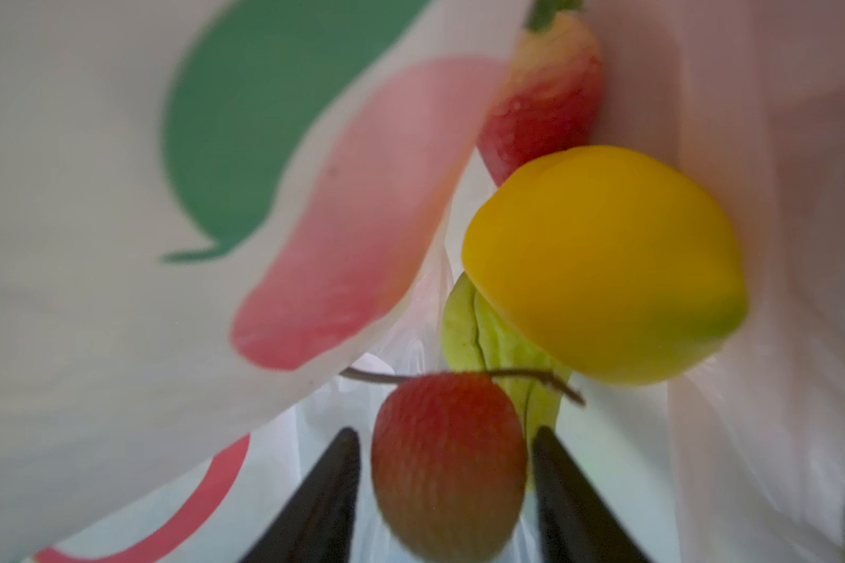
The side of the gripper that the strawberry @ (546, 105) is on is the right.
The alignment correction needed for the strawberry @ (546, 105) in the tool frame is 35 millimetres to the right and 72 millimetres up.
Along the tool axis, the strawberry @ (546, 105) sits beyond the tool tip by 58 millimetres.
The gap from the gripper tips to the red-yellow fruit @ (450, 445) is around 6 millimetres.
